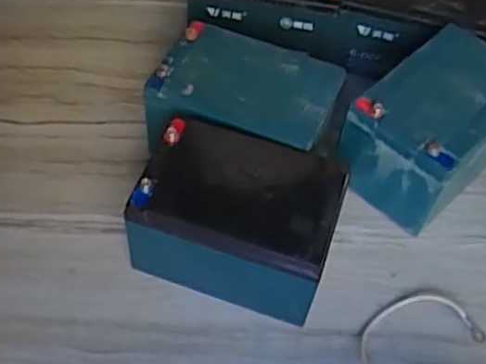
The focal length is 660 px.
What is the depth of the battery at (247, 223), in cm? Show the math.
Edges: (134, 186), (328, 251)
Real size ≈ 16.4 cm
Size in pixels = √((328 − 134)² + (251 − 186)²) = 205 px
Depth = focal length × real size / size in pixels = 660 × 16.4 / 205 = 52.8 cm
